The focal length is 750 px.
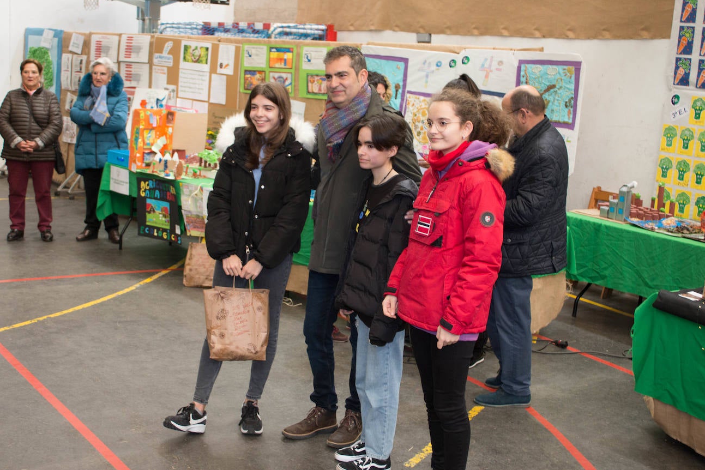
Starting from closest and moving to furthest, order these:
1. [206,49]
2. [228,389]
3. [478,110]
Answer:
1. [478,110]
2. [228,389]
3. [206,49]

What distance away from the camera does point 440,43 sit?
29.8ft

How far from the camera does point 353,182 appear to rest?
3.45 meters

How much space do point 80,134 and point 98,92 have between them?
0.48m

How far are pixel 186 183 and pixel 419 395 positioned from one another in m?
3.18

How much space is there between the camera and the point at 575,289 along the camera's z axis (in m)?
7.32

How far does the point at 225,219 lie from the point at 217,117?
5689 mm

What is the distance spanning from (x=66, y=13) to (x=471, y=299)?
37.3 ft

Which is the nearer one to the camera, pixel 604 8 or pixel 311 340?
pixel 311 340

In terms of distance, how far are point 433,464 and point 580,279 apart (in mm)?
3404

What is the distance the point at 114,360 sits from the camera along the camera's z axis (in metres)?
4.72

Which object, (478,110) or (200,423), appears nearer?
(478,110)

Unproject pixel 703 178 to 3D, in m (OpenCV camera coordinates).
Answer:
(3.04, -0.49, 6.50)

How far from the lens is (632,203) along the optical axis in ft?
20.9

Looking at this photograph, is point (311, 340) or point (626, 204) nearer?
point (311, 340)

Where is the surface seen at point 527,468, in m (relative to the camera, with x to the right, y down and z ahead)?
(0.86, 1.14, 3.67)

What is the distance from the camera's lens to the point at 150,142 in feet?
23.6

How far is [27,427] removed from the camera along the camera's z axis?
374 centimetres

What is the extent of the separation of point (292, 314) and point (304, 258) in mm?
466

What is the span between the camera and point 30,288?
612 cm

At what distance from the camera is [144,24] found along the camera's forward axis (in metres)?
11.2

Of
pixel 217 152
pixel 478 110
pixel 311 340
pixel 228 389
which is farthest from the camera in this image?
pixel 217 152

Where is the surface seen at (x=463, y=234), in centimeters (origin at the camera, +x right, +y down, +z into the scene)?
(43, 0, 288)
